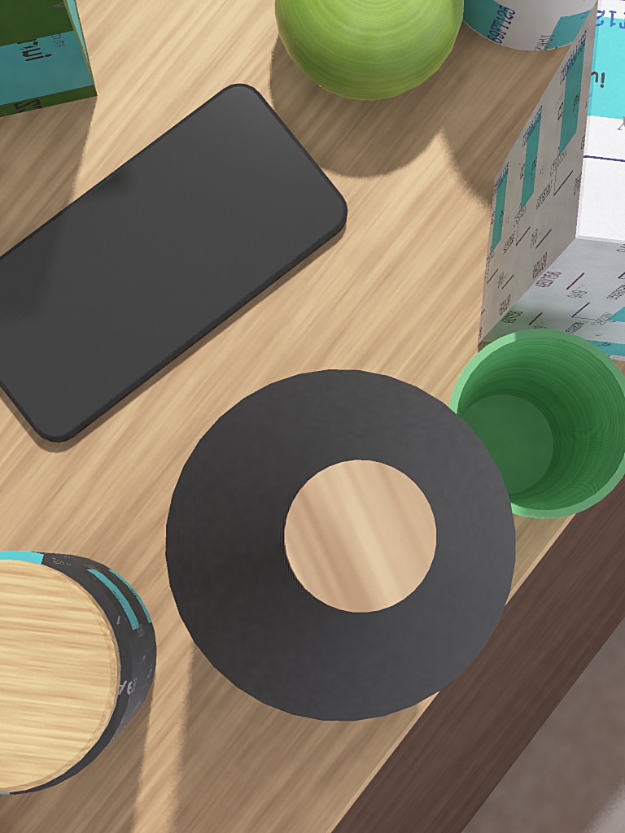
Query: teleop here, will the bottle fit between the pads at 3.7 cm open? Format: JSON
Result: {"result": false}
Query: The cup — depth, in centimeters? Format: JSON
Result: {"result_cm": 60.2}
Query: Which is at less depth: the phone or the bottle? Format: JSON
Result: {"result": "bottle"}
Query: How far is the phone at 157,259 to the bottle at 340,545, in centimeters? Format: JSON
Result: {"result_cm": 33.2}
